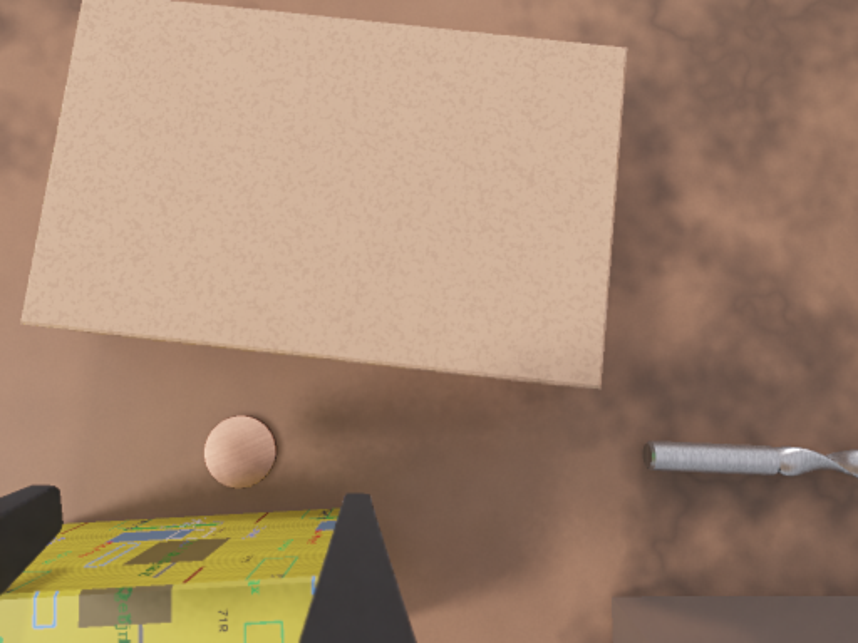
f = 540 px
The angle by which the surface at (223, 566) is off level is 90°.
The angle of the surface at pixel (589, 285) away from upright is 90°.
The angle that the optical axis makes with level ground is 84°.
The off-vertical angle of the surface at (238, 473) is 90°.
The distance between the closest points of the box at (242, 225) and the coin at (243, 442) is 0.8 inches.
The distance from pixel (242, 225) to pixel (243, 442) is 2.6 inches.
